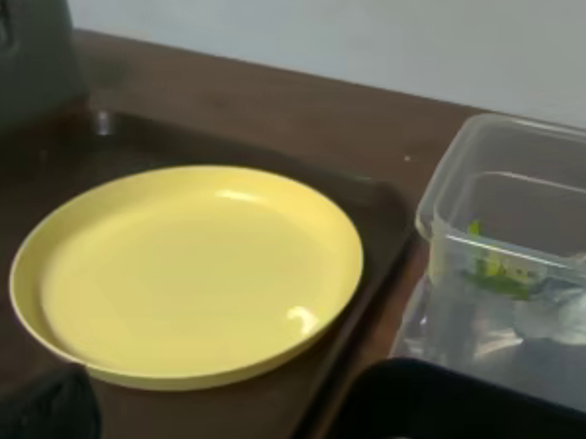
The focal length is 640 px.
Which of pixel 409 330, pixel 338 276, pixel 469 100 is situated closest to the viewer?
pixel 409 330

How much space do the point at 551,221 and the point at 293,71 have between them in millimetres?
377

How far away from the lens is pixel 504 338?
284 millimetres

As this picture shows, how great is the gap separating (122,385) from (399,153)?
28.7 cm

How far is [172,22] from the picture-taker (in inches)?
27.17

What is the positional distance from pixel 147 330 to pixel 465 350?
162 millimetres

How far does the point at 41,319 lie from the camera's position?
13.58 inches

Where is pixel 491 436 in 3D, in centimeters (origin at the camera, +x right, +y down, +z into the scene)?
(8.5, 9.3, 26.5)

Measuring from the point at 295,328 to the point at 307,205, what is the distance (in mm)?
101

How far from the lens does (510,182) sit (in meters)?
0.336

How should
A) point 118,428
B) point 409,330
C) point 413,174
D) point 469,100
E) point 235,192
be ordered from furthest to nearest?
1. point 469,100
2. point 413,174
3. point 235,192
4. point 409,330
5. point 118,428

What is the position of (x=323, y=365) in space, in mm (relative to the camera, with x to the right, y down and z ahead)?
(16, 71, 316)

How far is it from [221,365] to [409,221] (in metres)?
0.162

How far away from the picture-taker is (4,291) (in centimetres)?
37.5

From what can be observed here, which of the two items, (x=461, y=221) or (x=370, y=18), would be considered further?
(x=370, y=18)

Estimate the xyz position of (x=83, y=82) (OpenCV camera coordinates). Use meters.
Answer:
(-0.181, -0.122, 0.589)

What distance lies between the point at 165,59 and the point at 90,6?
12.1 centimetres

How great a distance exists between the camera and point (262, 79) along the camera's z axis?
63.8cm

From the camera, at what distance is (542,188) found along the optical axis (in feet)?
1.095

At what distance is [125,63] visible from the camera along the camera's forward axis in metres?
0.663

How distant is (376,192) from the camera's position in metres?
0.451

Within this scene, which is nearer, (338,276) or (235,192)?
(338,276)

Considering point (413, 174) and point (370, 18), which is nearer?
point (413, 174)
